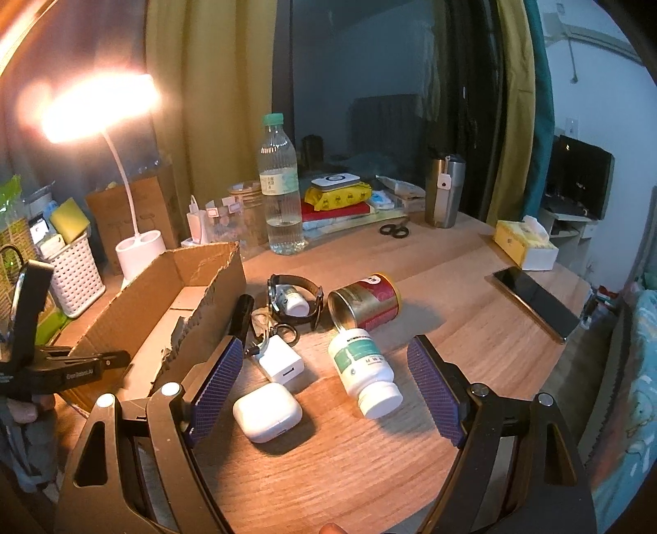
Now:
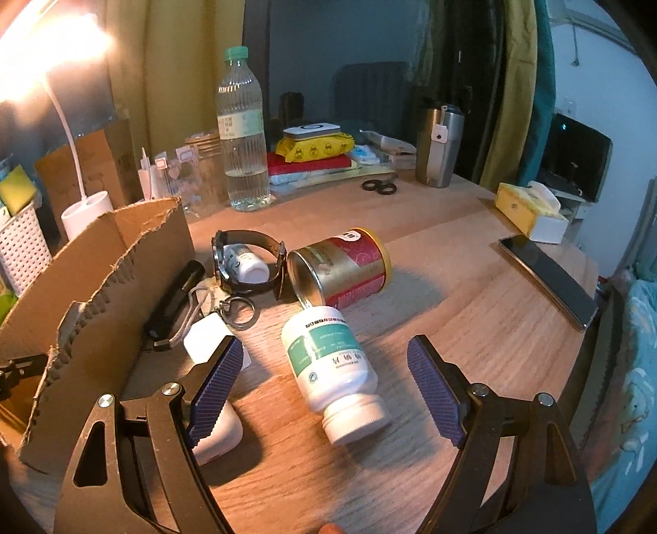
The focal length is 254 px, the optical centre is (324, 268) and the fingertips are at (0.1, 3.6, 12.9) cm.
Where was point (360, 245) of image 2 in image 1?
[380, 286]
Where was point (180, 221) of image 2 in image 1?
[238, 263]
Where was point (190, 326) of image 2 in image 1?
[256, 343]
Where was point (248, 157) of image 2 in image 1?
[286, 210]
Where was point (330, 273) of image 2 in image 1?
[360, 306]
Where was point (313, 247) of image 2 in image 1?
[347, 289]
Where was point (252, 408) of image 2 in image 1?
[306, 399]
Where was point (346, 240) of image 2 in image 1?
[370, 283]
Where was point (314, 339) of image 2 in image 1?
[352, 349]
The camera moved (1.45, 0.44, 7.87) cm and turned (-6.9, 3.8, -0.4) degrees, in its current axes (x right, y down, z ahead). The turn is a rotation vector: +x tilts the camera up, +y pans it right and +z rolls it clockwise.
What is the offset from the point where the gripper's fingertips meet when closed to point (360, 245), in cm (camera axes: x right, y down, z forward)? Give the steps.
Match in image 1: (380, 286)
Lens distortion: small
With the camera's turn undone = (380, 286) rotated by (6.9, -3.8, 0.4) degrees = (362, 256)
Parallax in y = 256 - 245 = 11 px
Pixels from centre = 256 - 268 = -12 px
Depth = (focal length * move down - pixels from centre * move ahead) / parallax = (254 * 0.44 - (-12) * 7.87) / 11 = (111.76 - (-94.44)) / 11 = 206.2 / 11 = 18.7 cm
Right of the camera = (x - centre x) * depth / focal length = (360 - 324) * 18.7 / 254 = 2.7 cm
Down from the camera = (y - centre y) * depth / focal length = (245 - 268) * 18.7 / 254 = -1.7 cm
Offset = (right, down, depth) - fingertips = (2.7, -1.7, 18.7) - (0.1, 3.6, 12.9) = (2.6, -5.3, 5.8) cm
If I closed now, would that point be between the fingertips? no
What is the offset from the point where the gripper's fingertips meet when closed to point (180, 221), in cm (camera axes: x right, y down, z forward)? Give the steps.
Match in image 1: (238, 263)
Lens distortion: too large to triangulate
Estimated depth ≈ 22.2 cm
Right of the camera ≈ -14.4 cm
Down from the camera ≈ -4.7 cm
Offset = (right, down, depth) - fingertips = (-14.4, -4.7, 22.2) - (0.1, 3.6, 12.9) = (-14.5, -8.3, 9.3) cm
If I closed now, would that point be between the fingertips? no
